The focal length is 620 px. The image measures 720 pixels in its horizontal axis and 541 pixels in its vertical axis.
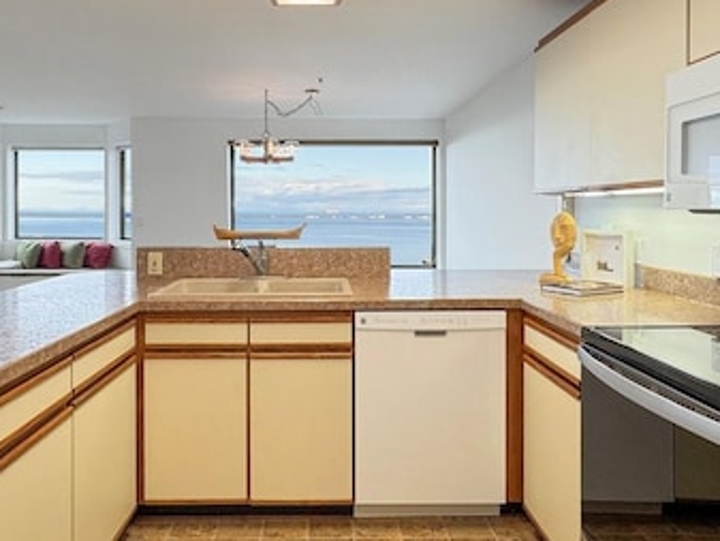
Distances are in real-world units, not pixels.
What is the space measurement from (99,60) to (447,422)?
3.54m

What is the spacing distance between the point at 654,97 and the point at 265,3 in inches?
76.5

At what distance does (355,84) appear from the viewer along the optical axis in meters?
5.33

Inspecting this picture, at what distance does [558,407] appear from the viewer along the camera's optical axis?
215 cm

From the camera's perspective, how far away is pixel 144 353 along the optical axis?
243 centimetres

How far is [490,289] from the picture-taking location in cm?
268

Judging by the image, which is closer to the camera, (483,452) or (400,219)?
(483,452)

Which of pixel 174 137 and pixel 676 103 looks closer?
pixel 676 103

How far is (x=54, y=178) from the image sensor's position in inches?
326

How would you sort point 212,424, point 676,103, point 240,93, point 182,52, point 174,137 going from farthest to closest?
point 174,137 > point 240,93 > point 182,52 > point 212,424 > point 676,103

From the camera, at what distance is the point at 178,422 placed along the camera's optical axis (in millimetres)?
2487

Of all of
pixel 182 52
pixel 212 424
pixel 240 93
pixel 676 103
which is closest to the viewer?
pixel 676 103

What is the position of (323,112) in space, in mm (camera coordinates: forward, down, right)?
(7105, -1885, -446)

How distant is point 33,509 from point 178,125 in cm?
658

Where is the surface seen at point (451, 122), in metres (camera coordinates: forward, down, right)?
(7.30, -1.78, 1.07)

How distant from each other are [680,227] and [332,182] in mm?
6207

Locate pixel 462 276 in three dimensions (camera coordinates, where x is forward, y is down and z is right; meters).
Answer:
(3.12, 0.01, 0.49)

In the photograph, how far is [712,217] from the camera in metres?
2.24

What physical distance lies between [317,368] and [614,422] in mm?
1151

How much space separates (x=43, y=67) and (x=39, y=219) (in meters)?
4.54

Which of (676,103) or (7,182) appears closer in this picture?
(676,103)

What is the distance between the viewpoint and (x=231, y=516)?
261 centimetres

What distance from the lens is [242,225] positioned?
8.05m
